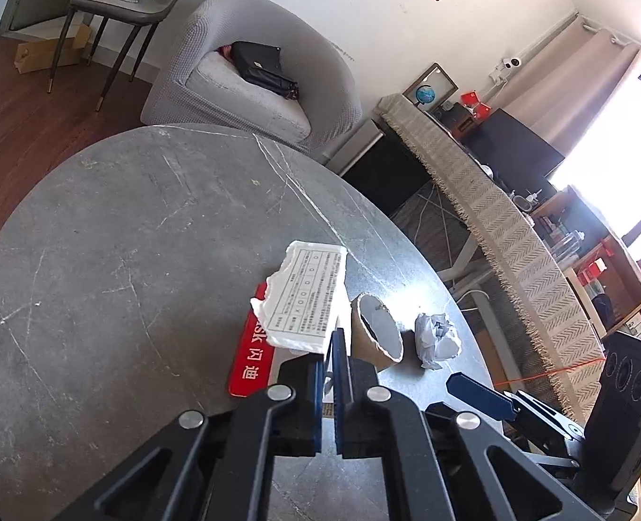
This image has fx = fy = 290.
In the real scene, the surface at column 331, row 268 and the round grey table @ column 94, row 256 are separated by 12 cm, point to point.
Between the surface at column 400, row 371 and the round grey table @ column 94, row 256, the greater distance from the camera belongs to the surface at column 400, row 371.
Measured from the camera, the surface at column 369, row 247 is 31 cm away.
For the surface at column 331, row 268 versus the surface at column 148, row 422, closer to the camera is the surface at column 148, row 422.
